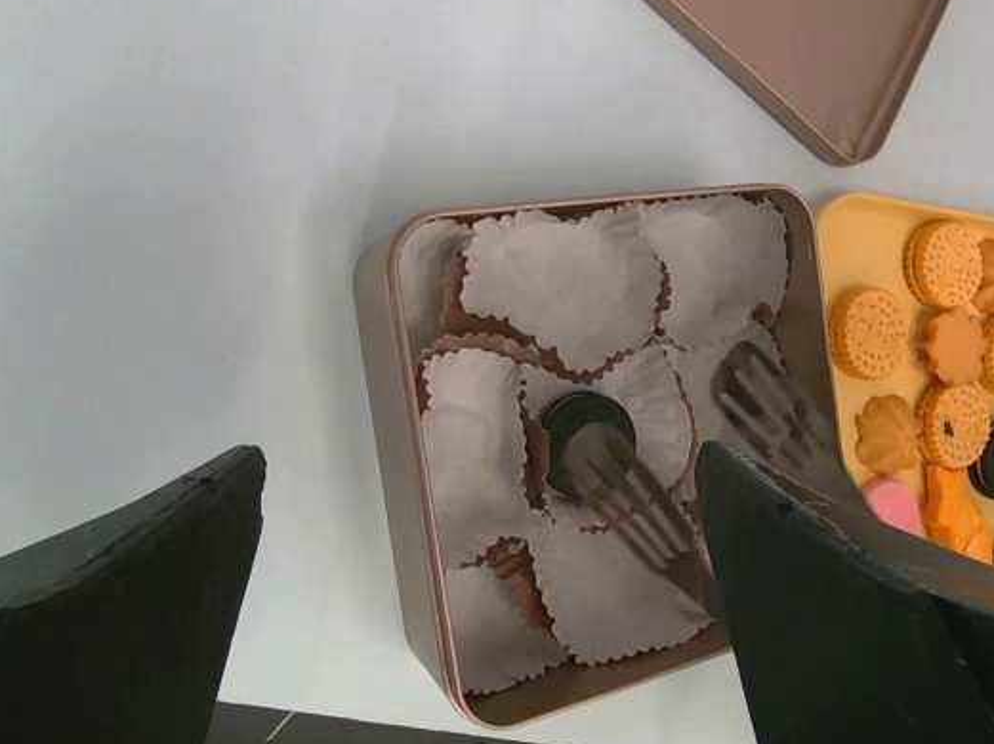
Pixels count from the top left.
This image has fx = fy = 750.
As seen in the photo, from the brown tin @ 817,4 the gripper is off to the left.
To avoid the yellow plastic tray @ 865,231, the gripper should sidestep left.
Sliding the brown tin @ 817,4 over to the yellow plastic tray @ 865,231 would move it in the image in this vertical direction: down.
